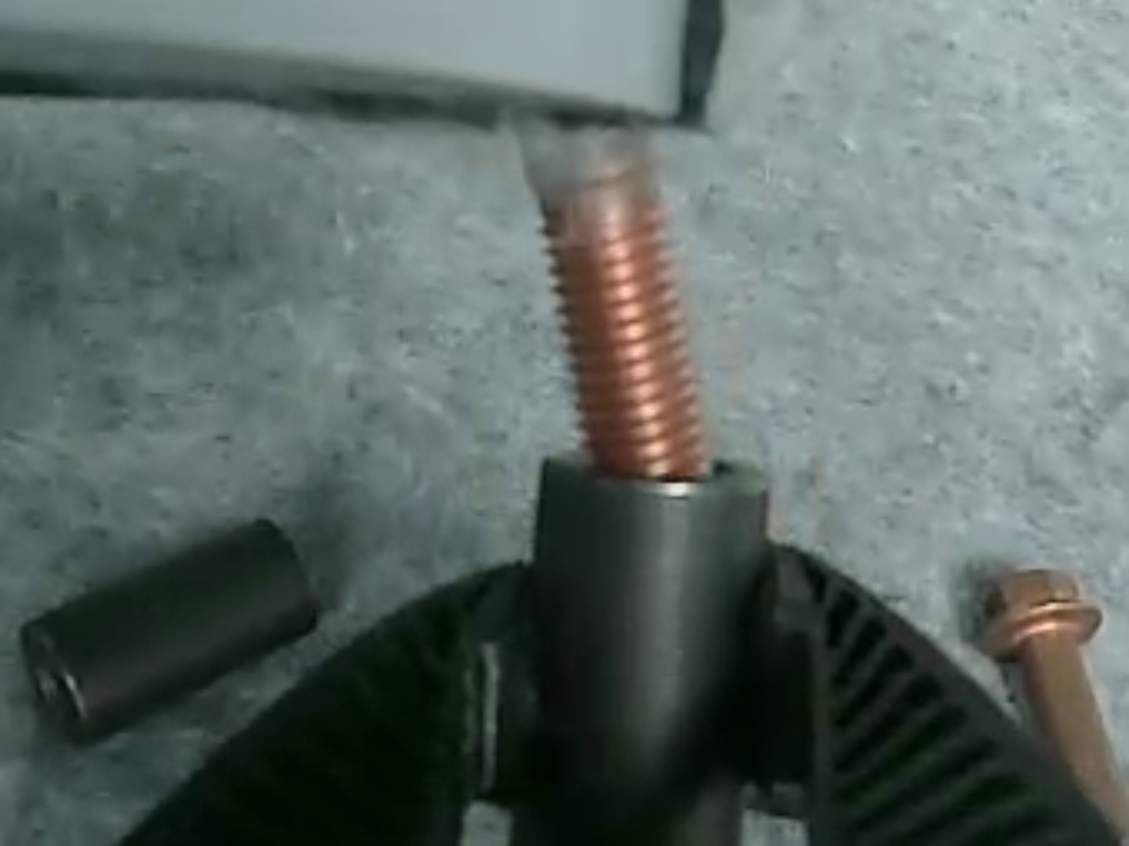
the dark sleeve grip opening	0.017 meters
